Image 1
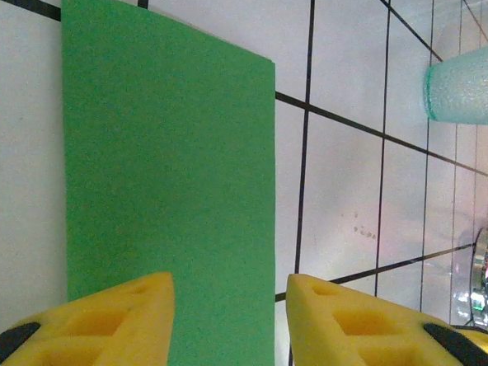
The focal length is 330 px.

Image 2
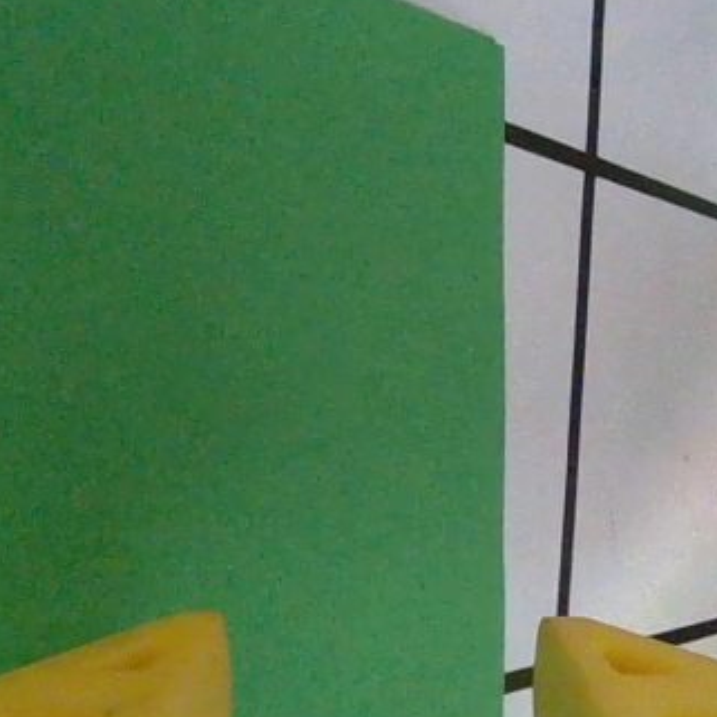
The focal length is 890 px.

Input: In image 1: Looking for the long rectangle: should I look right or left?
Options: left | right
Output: left
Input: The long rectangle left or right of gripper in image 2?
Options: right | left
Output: left
